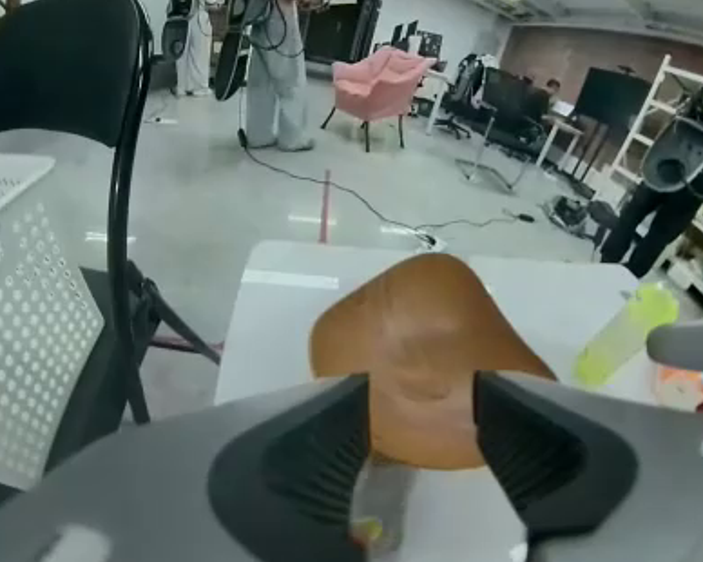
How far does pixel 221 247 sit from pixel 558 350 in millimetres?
1096

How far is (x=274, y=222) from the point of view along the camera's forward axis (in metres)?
1.197

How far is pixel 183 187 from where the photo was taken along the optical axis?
1275mm

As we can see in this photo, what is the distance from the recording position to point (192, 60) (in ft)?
7.584

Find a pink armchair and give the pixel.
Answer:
[381, 78]

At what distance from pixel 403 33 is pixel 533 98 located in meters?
2.208

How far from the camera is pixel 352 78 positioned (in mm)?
1914

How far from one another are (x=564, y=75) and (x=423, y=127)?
287.6 centimetres

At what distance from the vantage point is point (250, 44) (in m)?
1.193

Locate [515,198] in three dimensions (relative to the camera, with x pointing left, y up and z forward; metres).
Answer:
(-1.344, 0.671, 1.912)

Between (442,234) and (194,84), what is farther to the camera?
(194,84)

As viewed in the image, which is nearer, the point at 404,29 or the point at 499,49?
the point at 404,29

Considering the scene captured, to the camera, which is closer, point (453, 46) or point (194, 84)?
point (194, 84)

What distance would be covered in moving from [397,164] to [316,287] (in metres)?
1.829

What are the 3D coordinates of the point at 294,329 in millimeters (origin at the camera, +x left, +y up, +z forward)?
(69, -58, 339)

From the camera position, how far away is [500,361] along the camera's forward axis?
11.13 inches

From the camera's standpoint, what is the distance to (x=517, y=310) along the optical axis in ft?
1.333

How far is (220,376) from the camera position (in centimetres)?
28.5
